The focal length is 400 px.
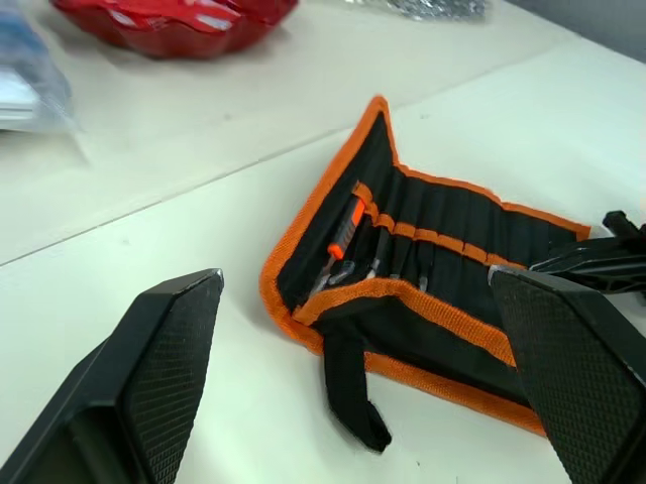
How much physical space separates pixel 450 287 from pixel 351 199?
2.96 inches

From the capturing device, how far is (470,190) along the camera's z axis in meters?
0.285

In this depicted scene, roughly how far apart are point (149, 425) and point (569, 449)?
0.073 meters

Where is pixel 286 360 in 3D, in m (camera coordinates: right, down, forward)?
(-0.018, 0.059, 0.196)

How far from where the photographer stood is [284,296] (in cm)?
18.7

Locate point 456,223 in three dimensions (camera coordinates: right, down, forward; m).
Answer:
(0.088, -0.012, 0.262)

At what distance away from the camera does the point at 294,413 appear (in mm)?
179

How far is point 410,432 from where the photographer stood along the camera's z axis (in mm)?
180

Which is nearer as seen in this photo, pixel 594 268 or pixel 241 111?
pixel 594 268

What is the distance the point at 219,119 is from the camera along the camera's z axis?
1.061 feet

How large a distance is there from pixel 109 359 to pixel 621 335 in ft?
0.270

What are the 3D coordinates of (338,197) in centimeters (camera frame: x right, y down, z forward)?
(0.9, -2.5, 22.3)

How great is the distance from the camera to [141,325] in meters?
0.068

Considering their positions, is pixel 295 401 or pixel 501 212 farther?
pixel 501 212

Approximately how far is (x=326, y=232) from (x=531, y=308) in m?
0.137

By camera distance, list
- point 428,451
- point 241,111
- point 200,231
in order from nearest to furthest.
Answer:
point 428,451 < point 200,231 < point 241,111

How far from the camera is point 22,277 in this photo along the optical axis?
207 millimetres

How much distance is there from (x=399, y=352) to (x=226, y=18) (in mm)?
334

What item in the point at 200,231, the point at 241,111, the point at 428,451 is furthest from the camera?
the point at 241,111

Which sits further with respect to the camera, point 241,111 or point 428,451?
point 241,111

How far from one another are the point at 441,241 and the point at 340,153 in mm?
82

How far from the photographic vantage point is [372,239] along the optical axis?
23.5cm

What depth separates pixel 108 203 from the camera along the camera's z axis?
0.250 meters
